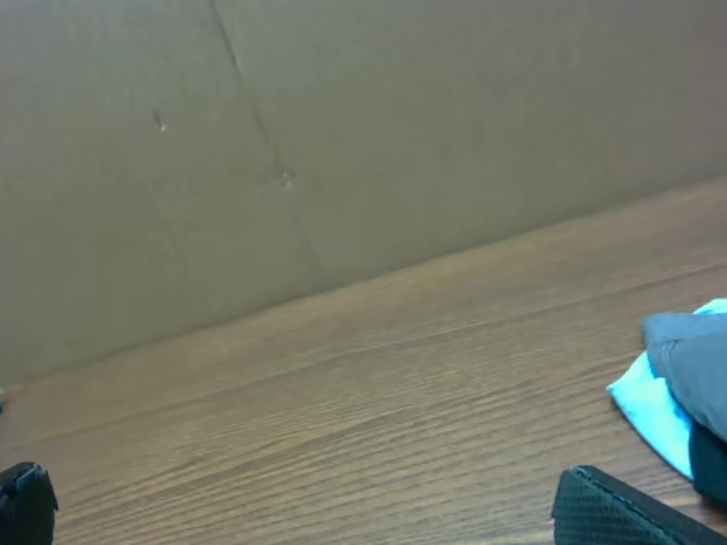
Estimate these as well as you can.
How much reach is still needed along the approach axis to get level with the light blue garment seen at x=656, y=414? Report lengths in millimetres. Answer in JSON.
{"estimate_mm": 177}
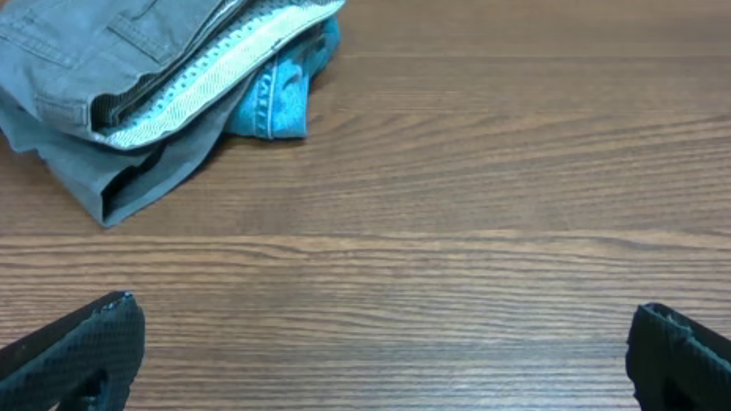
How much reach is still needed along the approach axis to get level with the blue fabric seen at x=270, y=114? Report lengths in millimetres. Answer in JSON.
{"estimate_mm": 258}
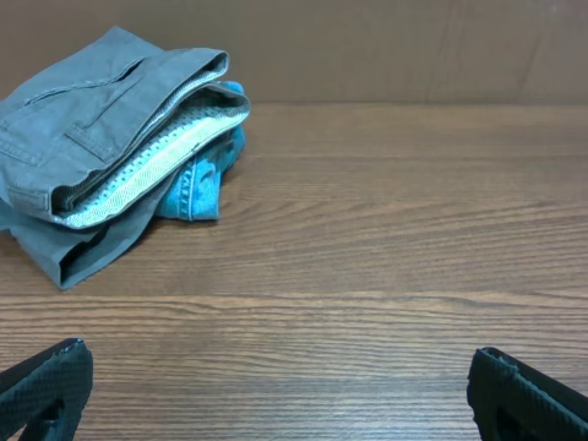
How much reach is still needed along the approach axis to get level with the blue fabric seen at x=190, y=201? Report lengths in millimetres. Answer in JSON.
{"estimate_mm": 263}
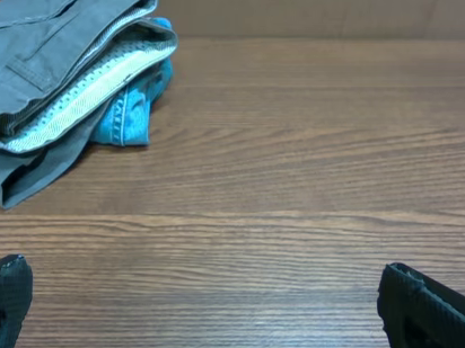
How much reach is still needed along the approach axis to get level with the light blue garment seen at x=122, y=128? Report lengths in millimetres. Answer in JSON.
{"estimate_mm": 263}
